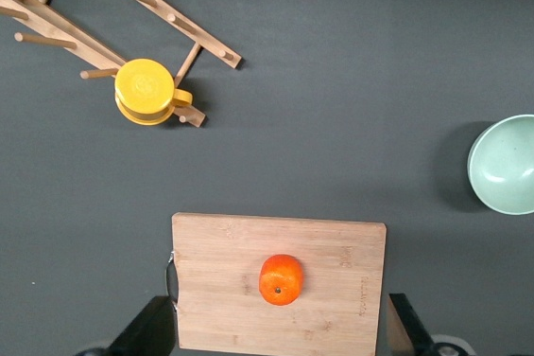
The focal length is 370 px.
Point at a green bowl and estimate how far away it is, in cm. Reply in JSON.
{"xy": [522, 159], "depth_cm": 52.0}
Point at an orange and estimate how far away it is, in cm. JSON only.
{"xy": [282, 277], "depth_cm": 51.9}
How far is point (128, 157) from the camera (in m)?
0.563
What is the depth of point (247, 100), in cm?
53.4
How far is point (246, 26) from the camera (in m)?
0.512
